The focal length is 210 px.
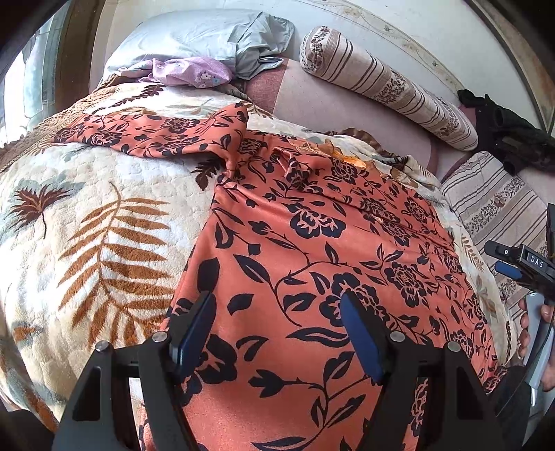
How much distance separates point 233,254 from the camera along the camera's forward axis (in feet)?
0.55

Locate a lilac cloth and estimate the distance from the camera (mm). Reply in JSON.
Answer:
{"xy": [187, 71], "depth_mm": 378}

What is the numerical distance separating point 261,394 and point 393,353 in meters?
0.09

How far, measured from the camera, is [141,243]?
15.1 cm

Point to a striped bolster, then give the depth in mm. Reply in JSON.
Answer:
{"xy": [385, 87], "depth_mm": 439}

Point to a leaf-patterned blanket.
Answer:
(87, 215)

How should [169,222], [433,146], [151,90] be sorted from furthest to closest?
1. [433,146]
2. [151,90]
3. [169,222]

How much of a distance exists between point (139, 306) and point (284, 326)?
10.4cm

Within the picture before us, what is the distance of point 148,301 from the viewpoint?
4.86 inches

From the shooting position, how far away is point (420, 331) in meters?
0.17

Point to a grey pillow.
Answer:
(208,38)

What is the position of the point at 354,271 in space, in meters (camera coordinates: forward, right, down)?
(0.204, 0.079, 0.033)

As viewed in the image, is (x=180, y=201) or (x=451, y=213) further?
(x=451, y=213)

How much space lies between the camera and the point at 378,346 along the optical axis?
0.225ft

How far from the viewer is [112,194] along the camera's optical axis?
0.563 ft

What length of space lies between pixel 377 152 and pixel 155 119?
61.0cm

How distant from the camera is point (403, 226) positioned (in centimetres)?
33.1

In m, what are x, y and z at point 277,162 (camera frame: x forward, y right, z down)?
(0.325, 0.001, -0.121)

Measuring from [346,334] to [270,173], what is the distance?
0.753 ft

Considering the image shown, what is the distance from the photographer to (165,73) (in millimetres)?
364

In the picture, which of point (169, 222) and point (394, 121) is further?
point (394, 121)
